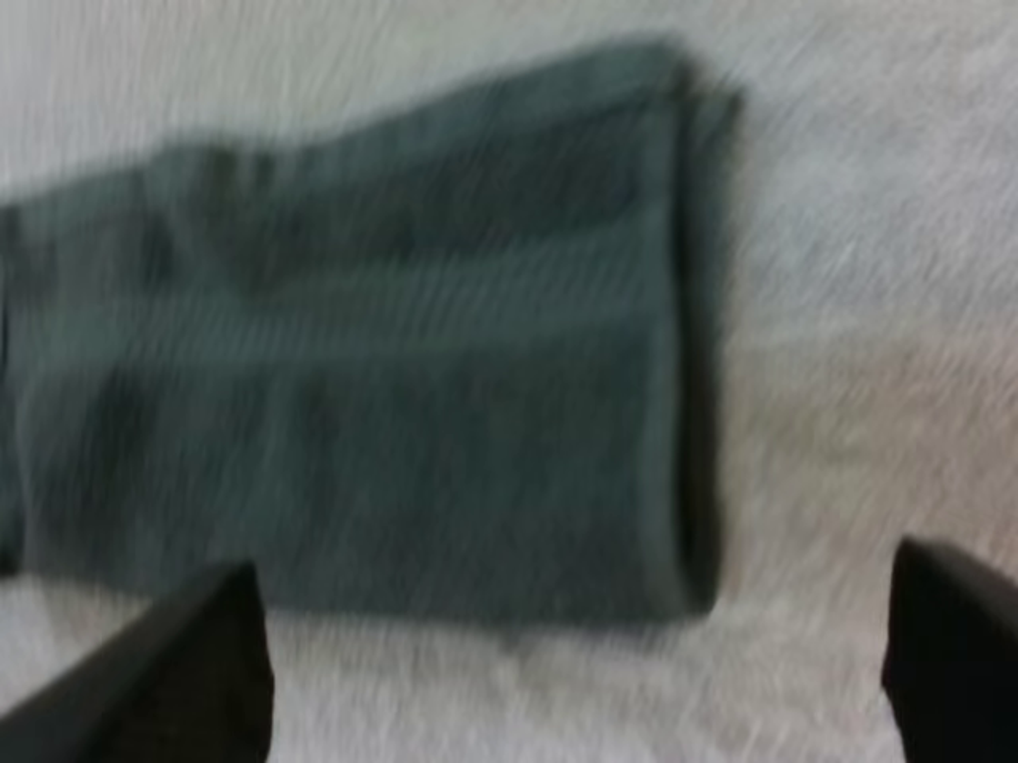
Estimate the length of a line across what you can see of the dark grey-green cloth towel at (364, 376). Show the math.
Actual size ≈ 14.4 cm
Edges: (364, 129), (364, 612)
Size in pixels = 612 - 129 = 483 px
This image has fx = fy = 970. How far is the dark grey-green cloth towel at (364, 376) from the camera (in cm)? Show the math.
Depth = focal length * actual size / size in pixels = 970 * 14.4 / 483 = 28.9 cm
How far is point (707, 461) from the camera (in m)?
0.233
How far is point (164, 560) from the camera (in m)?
0.321
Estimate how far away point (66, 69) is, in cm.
36.9
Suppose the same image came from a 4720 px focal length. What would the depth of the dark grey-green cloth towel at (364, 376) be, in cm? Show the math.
Depth = focal length * actual size / size in pixels = 4720 * 14.4 / 483 = 140.7 cm
